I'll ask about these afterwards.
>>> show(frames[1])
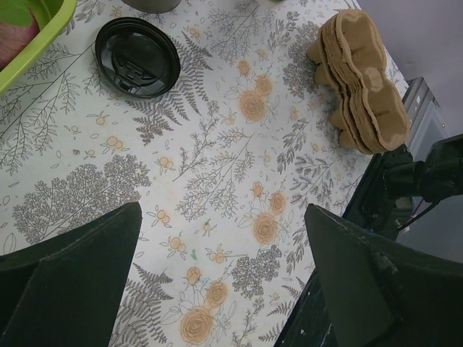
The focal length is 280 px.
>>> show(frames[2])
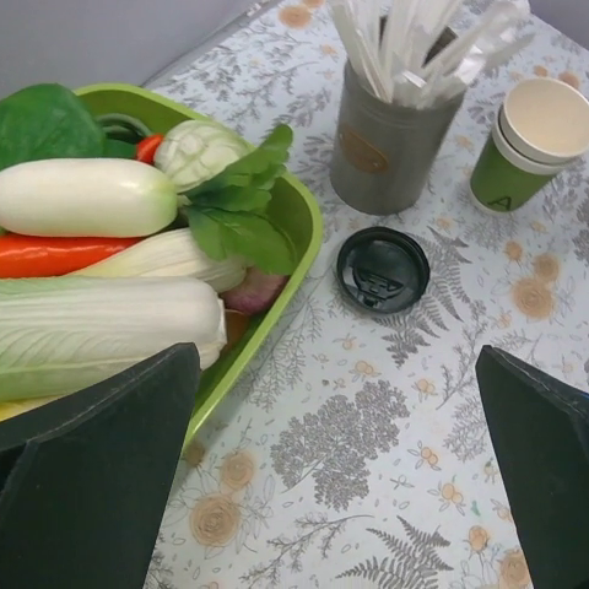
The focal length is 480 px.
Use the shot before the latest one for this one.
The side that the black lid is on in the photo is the left.
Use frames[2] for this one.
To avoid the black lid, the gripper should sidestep left.
